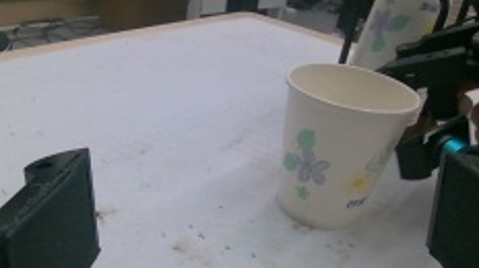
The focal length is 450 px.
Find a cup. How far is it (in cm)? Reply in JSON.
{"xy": [333, 165], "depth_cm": 24.1}
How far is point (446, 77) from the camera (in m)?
0.284
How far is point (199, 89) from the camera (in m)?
0.426
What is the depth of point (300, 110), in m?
0.237
